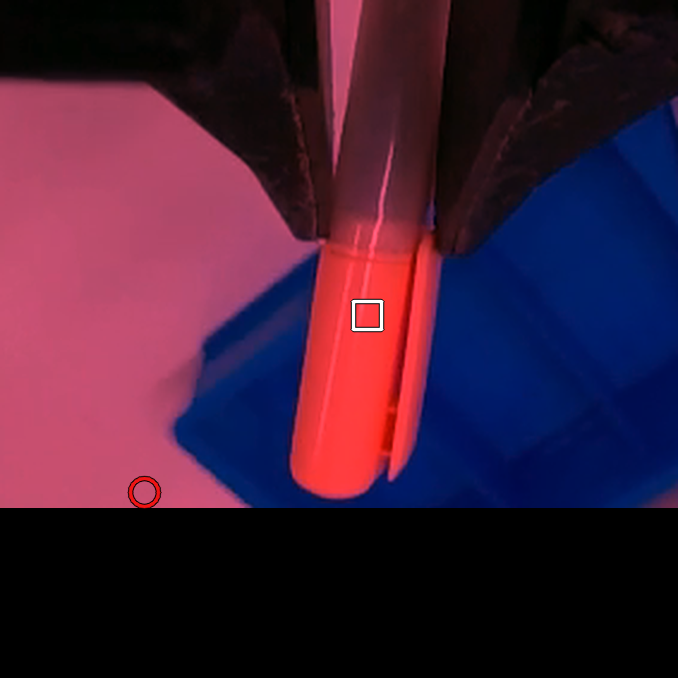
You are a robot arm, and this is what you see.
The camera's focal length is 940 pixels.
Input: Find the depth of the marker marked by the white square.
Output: 13.6 cm
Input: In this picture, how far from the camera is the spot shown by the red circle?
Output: 59.1 cm
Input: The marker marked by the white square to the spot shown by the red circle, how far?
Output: 49.4 cm
